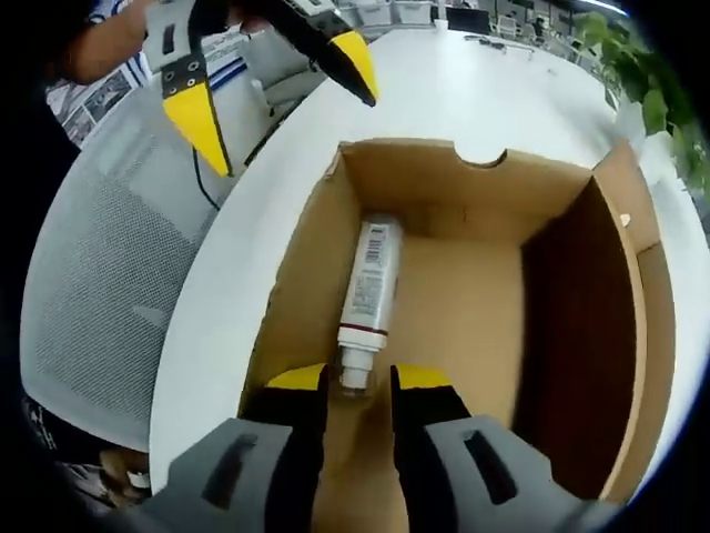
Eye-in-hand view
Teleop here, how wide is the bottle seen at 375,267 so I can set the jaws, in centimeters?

approx. 2.8 cm

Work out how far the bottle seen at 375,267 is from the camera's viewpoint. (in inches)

approx. 5.6 in

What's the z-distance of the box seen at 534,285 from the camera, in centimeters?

approx. 13.7 cm

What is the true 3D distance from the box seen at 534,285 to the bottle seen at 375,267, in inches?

approx. 4.8 in

